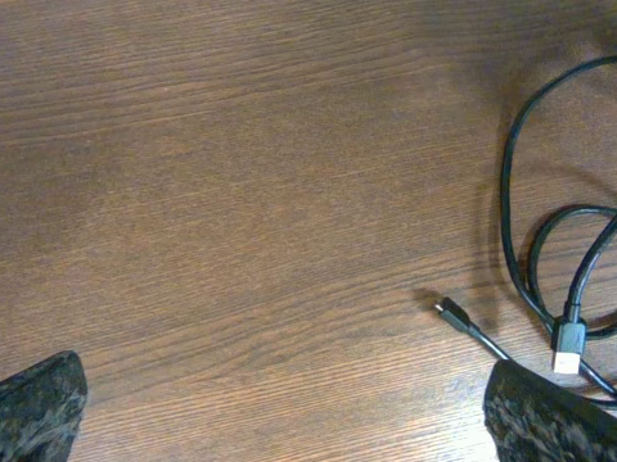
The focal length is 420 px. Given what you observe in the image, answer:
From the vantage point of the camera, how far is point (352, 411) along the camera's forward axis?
258mm

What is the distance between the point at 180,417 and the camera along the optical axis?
25.0 centimetres

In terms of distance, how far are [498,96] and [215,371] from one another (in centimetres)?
26.5

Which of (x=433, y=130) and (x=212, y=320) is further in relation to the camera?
(x=433, y=130)

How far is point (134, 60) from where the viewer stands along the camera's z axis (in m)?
0.279

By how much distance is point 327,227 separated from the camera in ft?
0.895

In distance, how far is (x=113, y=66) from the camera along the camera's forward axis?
0.278 metres

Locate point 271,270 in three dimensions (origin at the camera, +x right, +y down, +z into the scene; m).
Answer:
(-0.024, 0.025, 0.266)

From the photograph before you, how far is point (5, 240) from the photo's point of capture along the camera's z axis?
257mm

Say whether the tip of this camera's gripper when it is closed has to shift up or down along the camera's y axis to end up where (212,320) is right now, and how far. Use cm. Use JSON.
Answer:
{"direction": "down", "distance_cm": 2.2}

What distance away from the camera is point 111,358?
0.825 ft

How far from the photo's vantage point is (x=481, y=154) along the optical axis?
288mm

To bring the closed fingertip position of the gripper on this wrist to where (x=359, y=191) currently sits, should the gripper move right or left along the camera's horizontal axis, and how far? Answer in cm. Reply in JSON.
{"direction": "right", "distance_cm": 3.8}

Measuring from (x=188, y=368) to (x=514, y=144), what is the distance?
0.860ft

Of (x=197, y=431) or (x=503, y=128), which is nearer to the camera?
(x=197, y=431)

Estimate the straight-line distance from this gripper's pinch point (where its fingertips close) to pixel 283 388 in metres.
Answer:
0.174

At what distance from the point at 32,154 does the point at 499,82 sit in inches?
12.63

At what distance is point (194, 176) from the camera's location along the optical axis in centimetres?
27.1

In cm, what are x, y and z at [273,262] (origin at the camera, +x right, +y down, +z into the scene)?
(-2.3, 2.0, 26.7)

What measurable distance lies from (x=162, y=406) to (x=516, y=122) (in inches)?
11.64

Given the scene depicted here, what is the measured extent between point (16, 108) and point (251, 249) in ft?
0.603

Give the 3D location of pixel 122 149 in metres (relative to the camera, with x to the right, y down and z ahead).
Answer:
(-0.122, -0.054, 0.270)

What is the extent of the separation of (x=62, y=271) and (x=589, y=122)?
36.9 cm

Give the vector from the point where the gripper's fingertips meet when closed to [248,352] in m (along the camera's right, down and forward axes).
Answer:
(-0.033, 0.042, 0.163)
